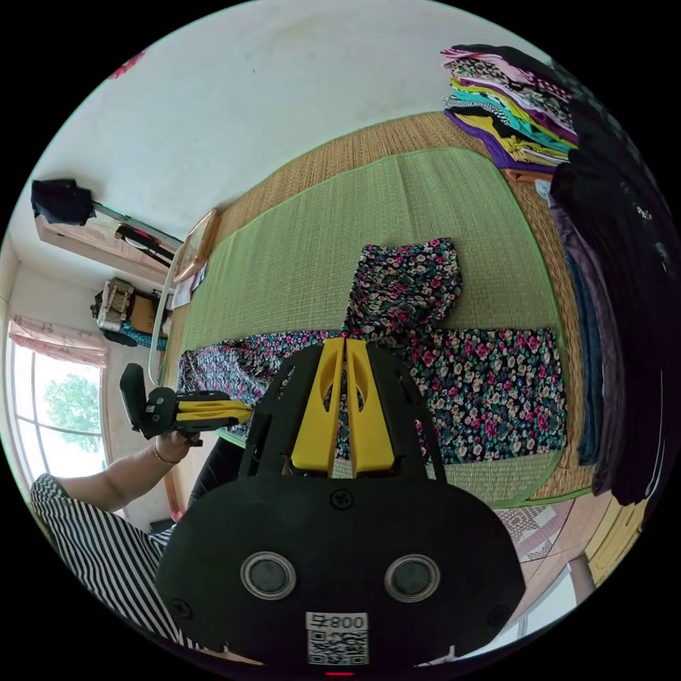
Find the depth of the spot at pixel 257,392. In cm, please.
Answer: Around 53.5 cm
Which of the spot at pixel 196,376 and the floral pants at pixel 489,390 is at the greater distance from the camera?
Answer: The spot at pixel 196,376
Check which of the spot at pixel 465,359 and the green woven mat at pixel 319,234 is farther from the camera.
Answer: The green woven mat at pixel 319,234
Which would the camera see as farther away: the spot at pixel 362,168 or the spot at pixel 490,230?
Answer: The spot at pixel 362,168
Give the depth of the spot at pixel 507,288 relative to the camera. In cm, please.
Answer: Around 30.5 cm
